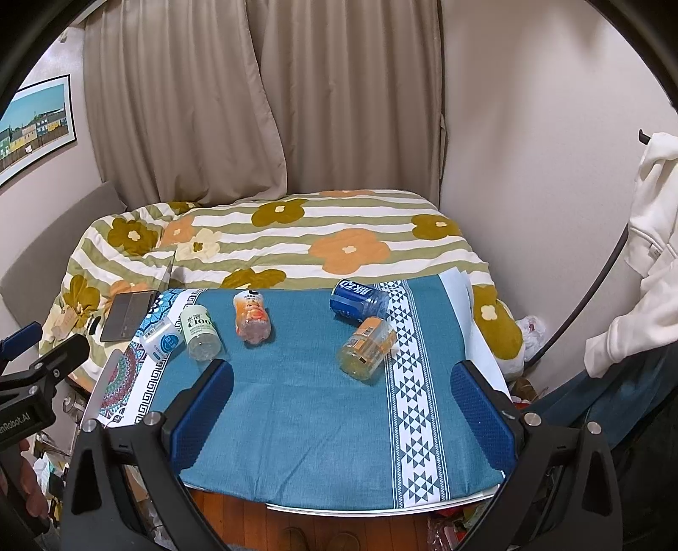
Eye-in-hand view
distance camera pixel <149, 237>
1110mm.
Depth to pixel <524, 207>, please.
725mm.
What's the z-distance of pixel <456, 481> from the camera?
235mm.
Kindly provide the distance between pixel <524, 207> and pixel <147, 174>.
1974mm.
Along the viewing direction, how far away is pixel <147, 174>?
1186mm.
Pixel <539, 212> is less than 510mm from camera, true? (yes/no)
No.
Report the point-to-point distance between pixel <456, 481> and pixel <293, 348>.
322mm.
